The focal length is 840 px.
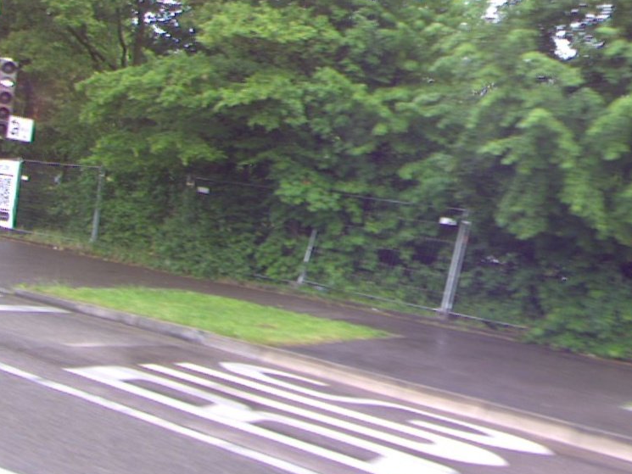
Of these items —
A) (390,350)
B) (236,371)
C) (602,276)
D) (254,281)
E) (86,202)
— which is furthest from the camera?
(86,202)

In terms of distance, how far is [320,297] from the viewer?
16044 mm

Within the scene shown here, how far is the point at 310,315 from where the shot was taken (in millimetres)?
13705

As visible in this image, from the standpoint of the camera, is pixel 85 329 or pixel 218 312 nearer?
pixel 85 329

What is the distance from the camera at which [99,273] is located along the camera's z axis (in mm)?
17293

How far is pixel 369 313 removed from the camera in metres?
15.0

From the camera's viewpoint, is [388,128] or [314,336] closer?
[314,336]

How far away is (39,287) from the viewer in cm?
1374

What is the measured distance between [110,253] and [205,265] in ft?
11.7

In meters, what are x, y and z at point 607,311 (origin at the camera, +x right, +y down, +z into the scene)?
(4.41, 1.09, 12.13)

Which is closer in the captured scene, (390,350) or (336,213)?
(390,350)

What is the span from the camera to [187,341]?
10771 millimetres

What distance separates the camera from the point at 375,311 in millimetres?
15145

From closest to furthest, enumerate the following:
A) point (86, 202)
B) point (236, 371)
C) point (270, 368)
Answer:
point (236, 371) < point (270, 368) < point (86, 202)

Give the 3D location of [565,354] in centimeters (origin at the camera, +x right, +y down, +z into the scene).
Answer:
(378, 173, 1227)

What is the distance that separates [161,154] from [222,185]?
9.49 feet

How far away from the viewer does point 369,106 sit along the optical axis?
14.9 meters

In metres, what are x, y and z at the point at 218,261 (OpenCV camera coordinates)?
(-1.94, 0.49, 17.82)

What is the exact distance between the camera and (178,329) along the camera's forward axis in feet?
35.9

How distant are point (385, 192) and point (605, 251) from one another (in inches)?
189

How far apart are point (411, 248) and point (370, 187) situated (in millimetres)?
1640

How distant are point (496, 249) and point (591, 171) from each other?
336cm

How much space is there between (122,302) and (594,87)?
25.6ft
